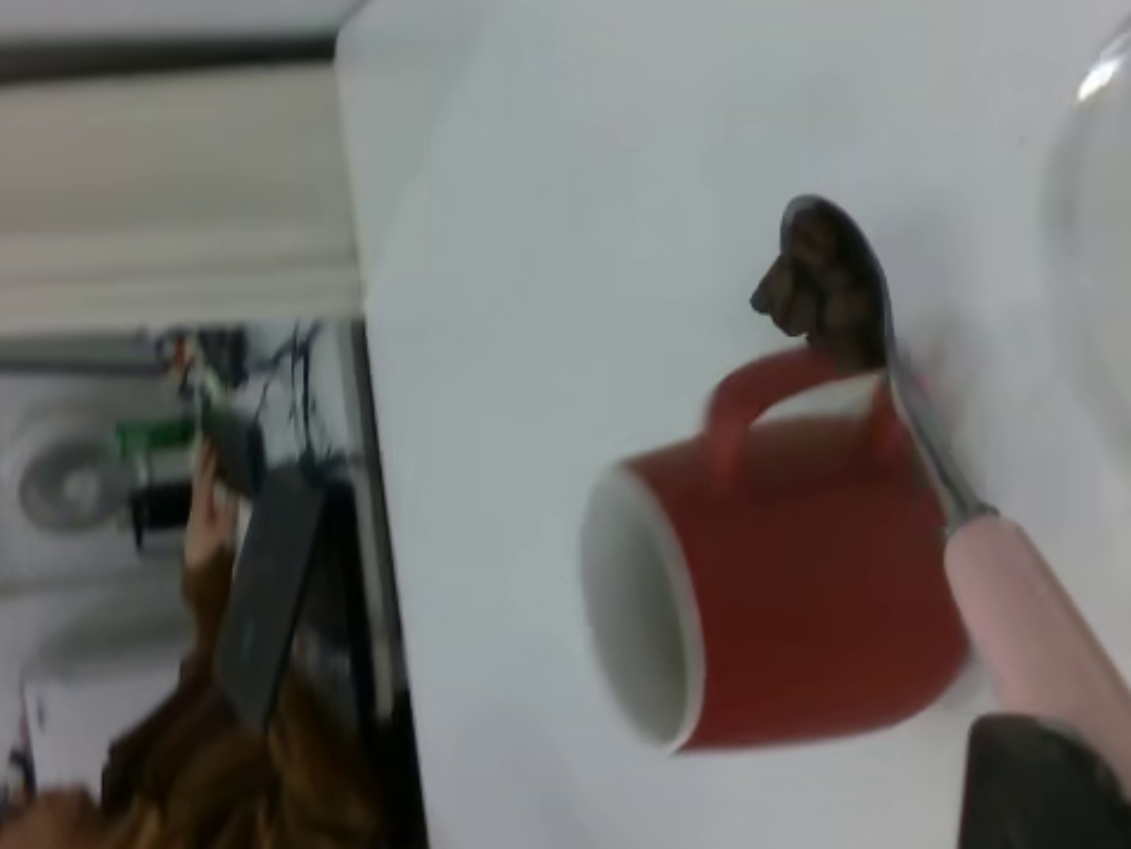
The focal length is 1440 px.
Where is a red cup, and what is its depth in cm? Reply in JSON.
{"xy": [771, 603], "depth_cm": 35.5}
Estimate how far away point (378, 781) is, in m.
1.81
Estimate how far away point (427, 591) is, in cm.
91.9
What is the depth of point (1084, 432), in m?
0.34
